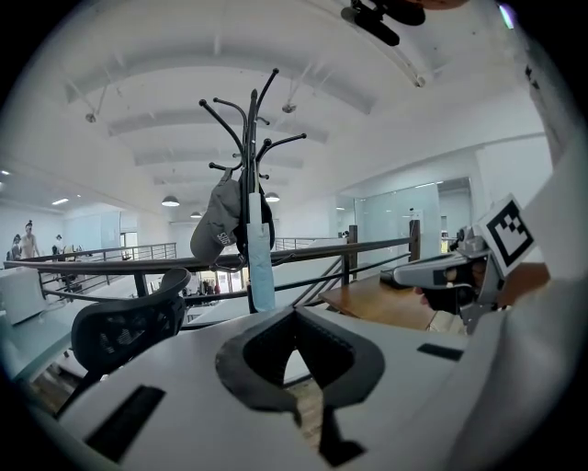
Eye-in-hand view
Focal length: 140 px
**Question:** Along the viewing direction, how far away is the black metal coat stand near [246, 138]? (in metres) Tell me briefly.
**Answer:** Approximately 0.43m.

**Question:** From the camera, how far is pixel [294, 253]? (in metres) Tell me briefly.
**Answer:** Pixel [294, 253] sits about 0.99m away.

**Question:** need distance the black metal coat stand near [246, 138] to pixel [265, 133]
(in metres) Tell me briefly.
**Answer:** They're about 3.54m apart.

